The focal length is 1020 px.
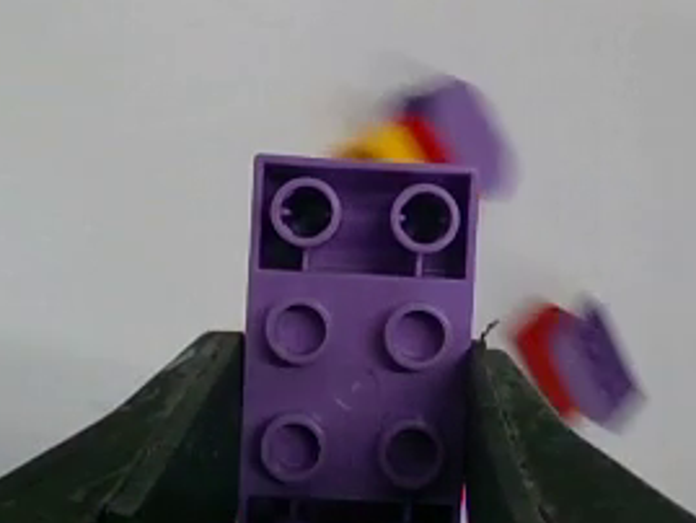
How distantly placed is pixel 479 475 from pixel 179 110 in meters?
0.33

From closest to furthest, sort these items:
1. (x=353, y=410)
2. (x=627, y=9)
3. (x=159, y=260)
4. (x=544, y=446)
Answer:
(x=544, y=446) < (x=353, y=410) < (x=159, y=260) < (x=627, y=9)

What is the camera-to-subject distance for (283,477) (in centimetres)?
13.4

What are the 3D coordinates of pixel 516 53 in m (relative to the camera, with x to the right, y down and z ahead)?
(0.094, -0.116, 0.563)

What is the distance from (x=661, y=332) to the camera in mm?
617

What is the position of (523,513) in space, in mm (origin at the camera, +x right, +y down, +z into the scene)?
(14, 21, 83)

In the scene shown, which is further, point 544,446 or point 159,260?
point 159,260

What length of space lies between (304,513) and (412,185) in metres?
0.05

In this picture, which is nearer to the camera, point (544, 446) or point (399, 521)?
point (544, 446)

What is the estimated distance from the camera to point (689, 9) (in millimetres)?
680

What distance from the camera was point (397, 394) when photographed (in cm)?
13.7

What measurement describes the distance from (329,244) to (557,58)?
47.2 centimetres

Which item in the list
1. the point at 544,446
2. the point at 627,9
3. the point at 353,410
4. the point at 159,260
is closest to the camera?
the point at 544,446

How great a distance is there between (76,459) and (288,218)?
2.15 inches

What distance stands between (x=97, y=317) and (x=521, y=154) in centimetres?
26.3

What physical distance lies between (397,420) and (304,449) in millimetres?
13

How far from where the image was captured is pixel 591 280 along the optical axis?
22.87 inches

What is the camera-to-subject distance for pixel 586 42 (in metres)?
0.60

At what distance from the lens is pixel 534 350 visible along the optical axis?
52.4 cm

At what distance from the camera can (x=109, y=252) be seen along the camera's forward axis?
1.309ft

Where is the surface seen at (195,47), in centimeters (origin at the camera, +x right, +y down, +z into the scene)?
(-6.4, -9.0, 43.3)

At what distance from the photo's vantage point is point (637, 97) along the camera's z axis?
0.63 m
